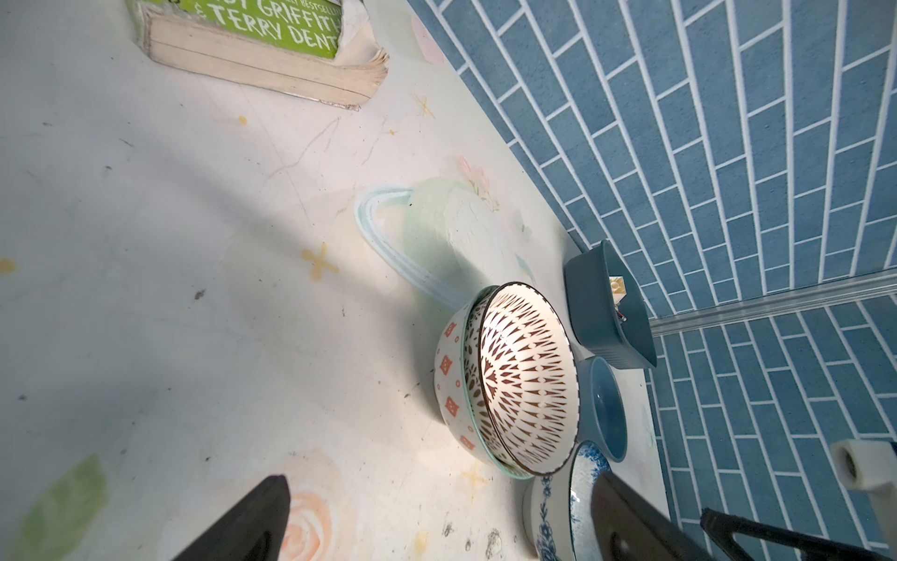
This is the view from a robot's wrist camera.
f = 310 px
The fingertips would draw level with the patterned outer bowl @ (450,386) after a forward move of three inches.
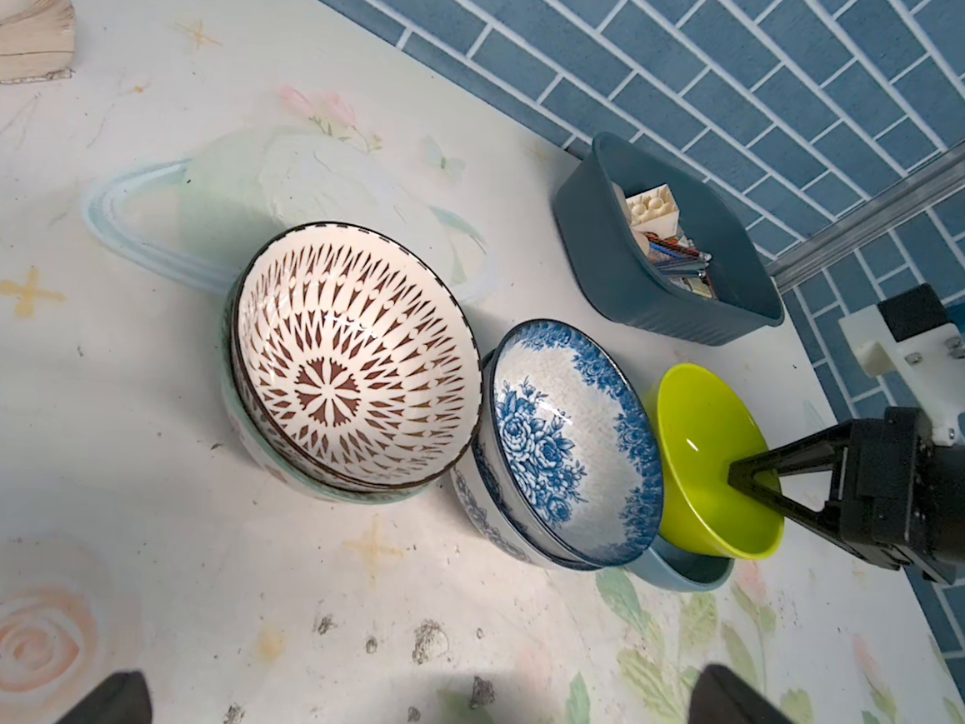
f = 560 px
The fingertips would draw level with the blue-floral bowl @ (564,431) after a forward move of nine inches.
